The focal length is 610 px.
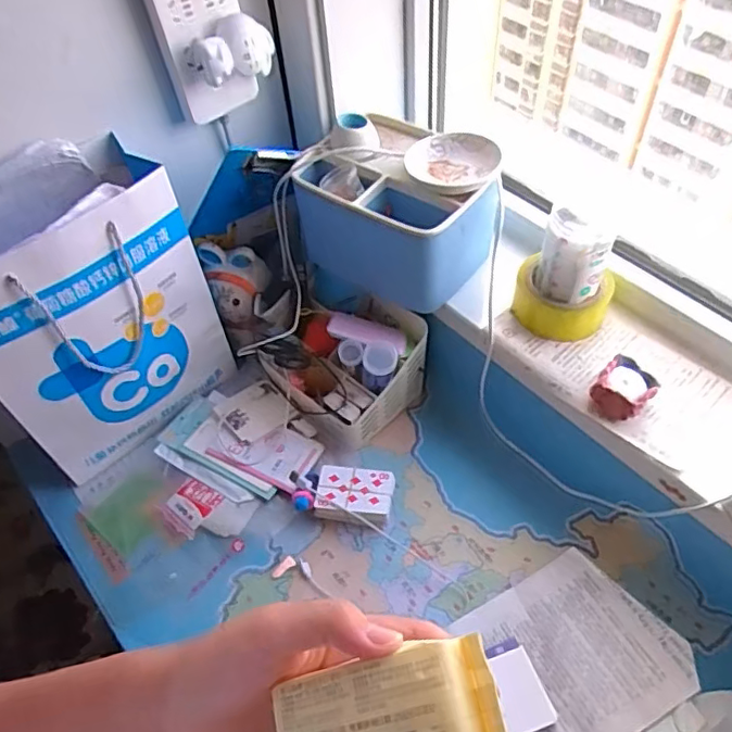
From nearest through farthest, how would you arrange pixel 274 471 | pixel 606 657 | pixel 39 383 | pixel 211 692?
pixel 211 692, pixel 606 657, pixel 39 383, pixel 274 471

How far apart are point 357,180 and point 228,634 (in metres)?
0.564

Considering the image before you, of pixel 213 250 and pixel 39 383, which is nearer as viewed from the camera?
pixel 39 383

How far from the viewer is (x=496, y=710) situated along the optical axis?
202 mm

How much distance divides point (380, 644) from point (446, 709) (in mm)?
33

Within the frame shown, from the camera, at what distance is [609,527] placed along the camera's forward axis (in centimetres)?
68.1

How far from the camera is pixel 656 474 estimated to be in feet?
1.897

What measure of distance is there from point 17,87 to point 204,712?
2.358ft

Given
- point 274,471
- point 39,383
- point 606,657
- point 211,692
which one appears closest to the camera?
point 211,692

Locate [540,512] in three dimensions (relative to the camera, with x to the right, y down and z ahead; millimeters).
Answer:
(213, 180, 719)

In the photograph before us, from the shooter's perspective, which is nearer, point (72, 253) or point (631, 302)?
point (72, 253)

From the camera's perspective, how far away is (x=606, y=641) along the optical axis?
0.581 meters

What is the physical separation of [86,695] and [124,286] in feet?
1.528

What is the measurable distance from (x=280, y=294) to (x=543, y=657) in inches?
20.70

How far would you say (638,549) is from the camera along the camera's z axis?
0.665 meters

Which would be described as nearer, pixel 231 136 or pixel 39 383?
pixel 39 383

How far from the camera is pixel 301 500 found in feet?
2.284

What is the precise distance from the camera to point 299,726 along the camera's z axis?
8.82 inches

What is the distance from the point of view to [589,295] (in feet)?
2.149

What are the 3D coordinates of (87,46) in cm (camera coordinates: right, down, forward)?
(-28.0, -31.7, 66.9)

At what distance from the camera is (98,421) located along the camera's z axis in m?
0.720

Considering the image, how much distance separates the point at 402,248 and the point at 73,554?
52.1 centimetres

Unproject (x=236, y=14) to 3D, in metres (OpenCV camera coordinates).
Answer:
(-0.127, -0.341, 0.655)
